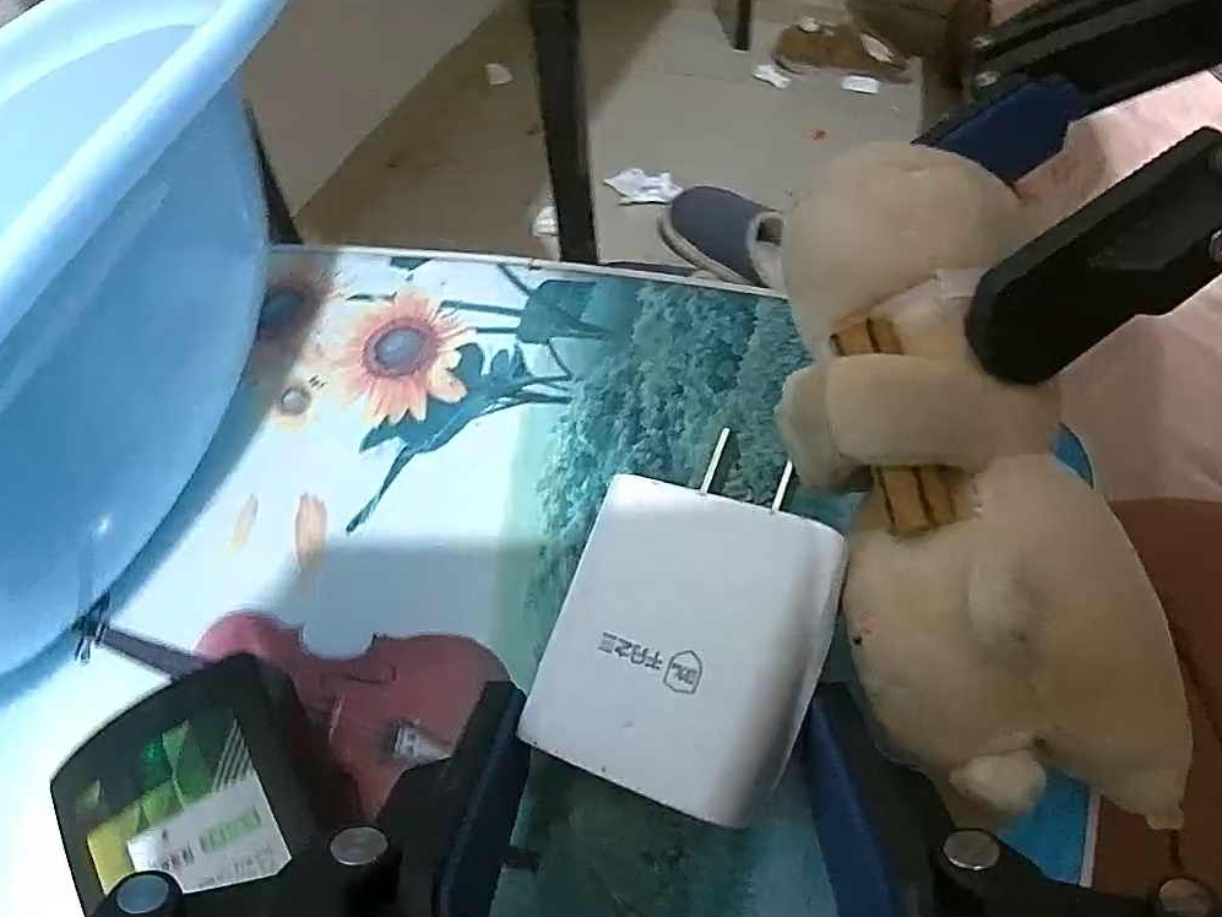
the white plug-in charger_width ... 4.0 centimetres
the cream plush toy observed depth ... 9.8 centimetres
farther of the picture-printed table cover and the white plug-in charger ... the picture-printed table cover
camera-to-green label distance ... 11.1 centimetres
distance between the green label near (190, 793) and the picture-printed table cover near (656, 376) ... 13.8 centimetres
